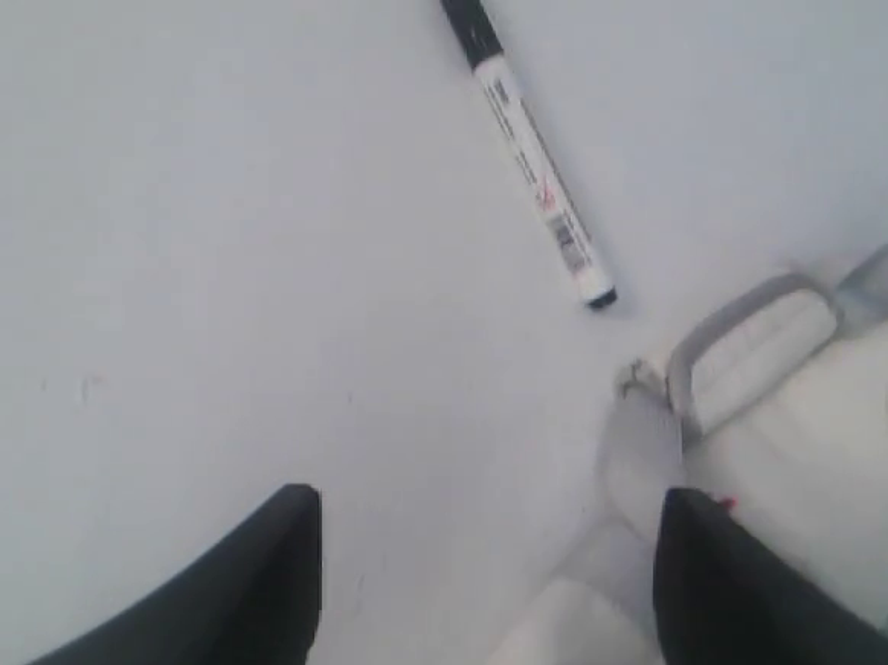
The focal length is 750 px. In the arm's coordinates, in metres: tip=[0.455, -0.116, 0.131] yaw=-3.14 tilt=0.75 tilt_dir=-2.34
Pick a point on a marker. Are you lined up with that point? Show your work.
Marker: pixel (588, 281)
Going straight down, the gripper lands at: (252, 490)
Error right in the picture ≈ 0.133 m
Error up in the picture ≈ 0.082 m
Picture right, in the arm's axes = (cos(yaw), sin(yaw)) = (cos(-3.14), sin(-3.14)) = (-1.000, -0.002)
Picture up, in the arm's axes = (-sin(yaw), cos(yaw)) = (0.002, -1.000)
Move = error right × picture right + error up × picture up = 0.133 × (-1.000, -0.002) + 0.082 × (0.002, -1.000) = (-0.133, -0.082) m
Goal = tip + move = (0.455, -0.116) + (-0.133, -0.082) = (0.322, -0.198) m
Length of the move = √((-0.133)² + (-0.082)²) = 0.156 m
Lined up (within 0.02 m)? 0.156 ≥ 0.02, so no
